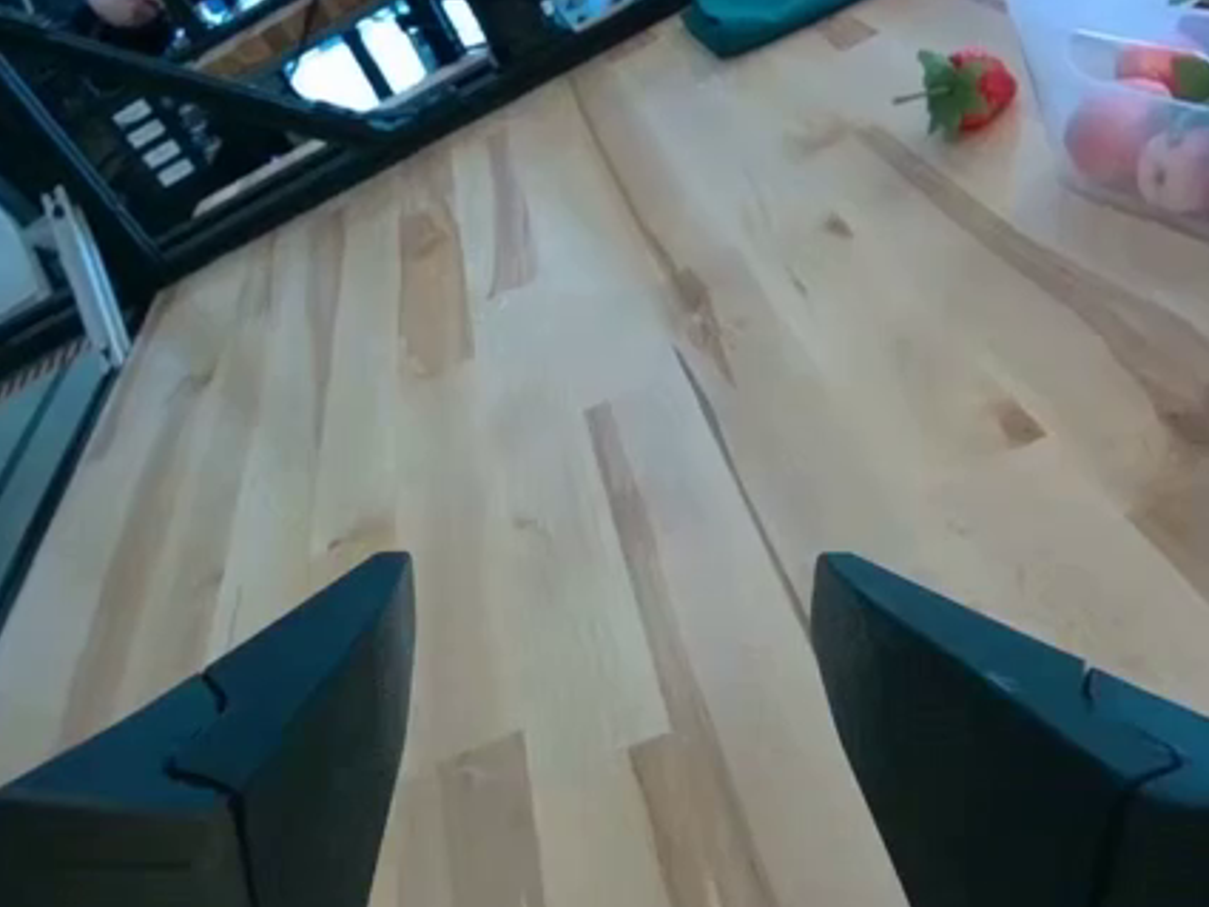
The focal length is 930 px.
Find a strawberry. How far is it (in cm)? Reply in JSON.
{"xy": [968, 83], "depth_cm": 39.1}
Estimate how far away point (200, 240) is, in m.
0.75
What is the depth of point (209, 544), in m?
0.43
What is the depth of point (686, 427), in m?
0.34
